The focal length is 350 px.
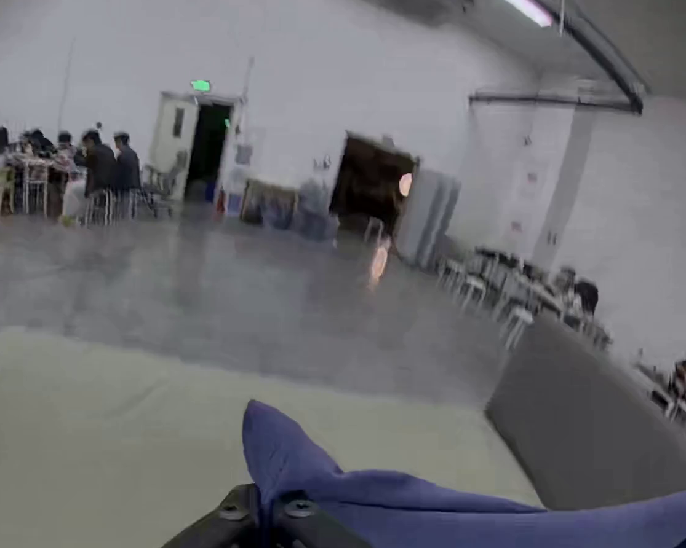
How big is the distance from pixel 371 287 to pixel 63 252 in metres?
3.594

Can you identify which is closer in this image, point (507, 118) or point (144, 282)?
point (144, 282)

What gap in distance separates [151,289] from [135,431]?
6.975 ft

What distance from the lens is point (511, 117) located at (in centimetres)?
718.9

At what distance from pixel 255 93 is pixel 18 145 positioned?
161.57 inches

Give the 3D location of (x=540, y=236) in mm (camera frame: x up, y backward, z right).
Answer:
(909, -6863, 4215)

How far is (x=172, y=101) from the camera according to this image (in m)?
5.406

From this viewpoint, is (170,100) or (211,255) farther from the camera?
(170,100)

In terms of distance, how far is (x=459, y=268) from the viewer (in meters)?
5.722

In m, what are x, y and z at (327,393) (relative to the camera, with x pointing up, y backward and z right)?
(-0.416, -1.180, -0.047)

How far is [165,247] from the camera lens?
3.587 metres

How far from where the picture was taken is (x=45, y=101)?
4526 millimetres

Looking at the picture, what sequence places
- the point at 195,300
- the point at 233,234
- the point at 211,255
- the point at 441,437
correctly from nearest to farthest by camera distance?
1. the point at 441,437
2. the point at 195,300
3. the point at 211,255
4. the point at 233,234

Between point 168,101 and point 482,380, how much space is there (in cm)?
641.1

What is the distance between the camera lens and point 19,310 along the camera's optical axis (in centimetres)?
160.0

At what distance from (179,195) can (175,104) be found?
69.45 inches

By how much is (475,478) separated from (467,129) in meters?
7.494

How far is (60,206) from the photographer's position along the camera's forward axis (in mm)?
3697

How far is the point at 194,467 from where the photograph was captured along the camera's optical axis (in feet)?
2.238

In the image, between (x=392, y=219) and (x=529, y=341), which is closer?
(x=529, y=341)

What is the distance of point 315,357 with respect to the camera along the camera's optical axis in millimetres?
2422

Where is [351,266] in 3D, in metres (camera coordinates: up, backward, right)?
(0.106, -5.192, 0.130)

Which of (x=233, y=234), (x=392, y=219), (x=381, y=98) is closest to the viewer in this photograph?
(x=233, y=234)
